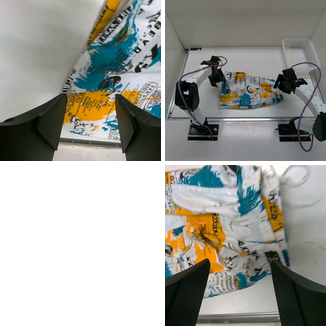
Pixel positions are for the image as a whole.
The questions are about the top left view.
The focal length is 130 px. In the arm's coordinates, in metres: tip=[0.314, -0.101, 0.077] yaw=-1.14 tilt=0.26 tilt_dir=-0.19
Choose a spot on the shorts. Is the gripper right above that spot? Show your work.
Shorts: at (131, 50)
Spot straight below the gripper: (86, 68)
Gap right in the image ≈ 0.062 m
Gap up in the image ≈ 0.027 m
Image right, in the arm's axes = (cos(yaw), sin(yaw)) = (cos(-1.14), sin(-1.14)) = (0.418, -0.909)
Image up, in the arm's axes = (-sin(yaw), cos(yaw)) = (0.909, 0.418)
Move = gap right × image right + gap up × image up = 0.062 × (0.418, -0.909) + 0.027 × (0.909, 0.418) = (0.050, -0.045) m
Target = tip + move = (0.314, -0.101) + (0.050, -0.045) = (0.364, -0.146) m
Length of the move = √(0.050² + (-0.045)²) = 0.067 m
Lined up (within 0.02 m)? 0.067 ≥ 0.02, so no
